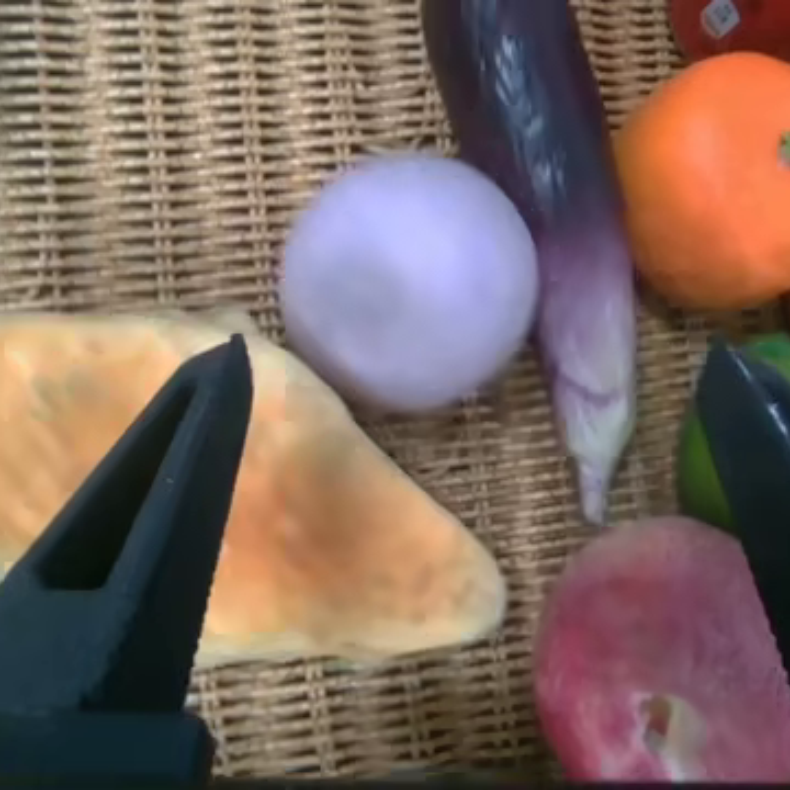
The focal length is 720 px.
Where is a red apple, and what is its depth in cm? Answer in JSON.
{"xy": [661, 692], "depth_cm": 16.2}
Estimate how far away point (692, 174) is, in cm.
19.3
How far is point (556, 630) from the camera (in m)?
0.18
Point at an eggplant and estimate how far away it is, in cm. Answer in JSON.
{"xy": [505, 53], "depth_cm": 18.0}
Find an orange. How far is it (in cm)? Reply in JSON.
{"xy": [740, 163], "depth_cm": 19.1}
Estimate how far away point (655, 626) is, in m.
0.16
